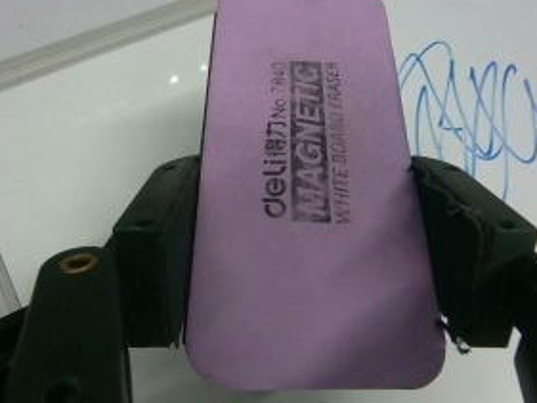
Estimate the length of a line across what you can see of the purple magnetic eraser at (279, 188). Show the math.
Real size ~ 4.5 cm
Edge pixels: (199, 188), (413, 188)
Size in pixels = 413 - 199 = 214 px
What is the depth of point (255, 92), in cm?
9.8
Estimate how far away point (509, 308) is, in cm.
6.9
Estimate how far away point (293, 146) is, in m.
0.09
